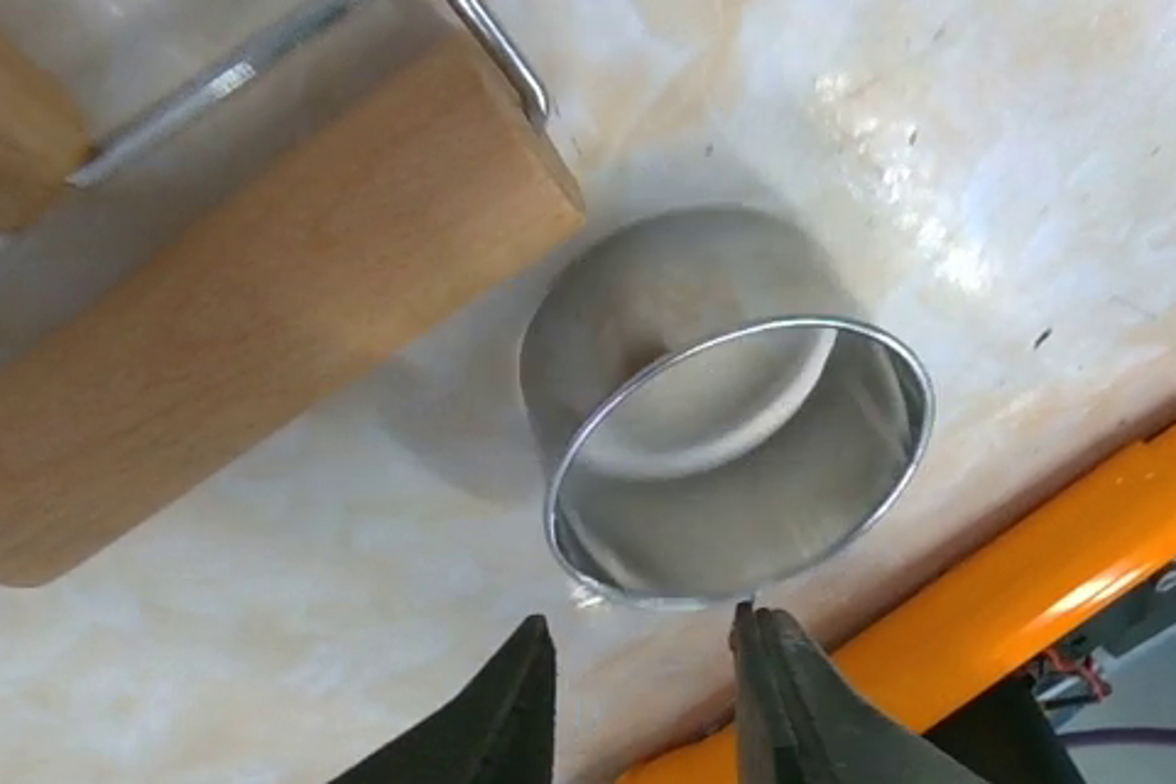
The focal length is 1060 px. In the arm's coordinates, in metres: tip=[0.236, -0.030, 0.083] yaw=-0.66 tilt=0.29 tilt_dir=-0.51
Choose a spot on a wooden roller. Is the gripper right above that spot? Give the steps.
Wooden roller: pixel (417, 204)
Spot straight below the gripper: (553, 330)
Error right in the picture ≈ -0.021 m
Error up in the picture ≈ 0.047 m
Picture right, in the arm's axes = (cos(yaw), sin(yaw)) = (cos(-0.66), sin(-0.66)) = (0.790, -0.613)
Picture up, in the arm's axes = (-sin(yaw), cos(yaw)) = (0.613, 0.790)
Move = error right × picture right + error up × picture up = -0.021 × (0.790, -0.613) + 0.047 × (0.613, 0.790) = (0.012, 0.050) m
New position = tip + move = (0.236, -0.030) + (0.012, 0.050) = (0.248, 0.020) m
Distance to move = √(0.012² + 0.050²) = 0.051 m
Lined up (within 0.02 m)? 0.051 ≥ 0.02, so no
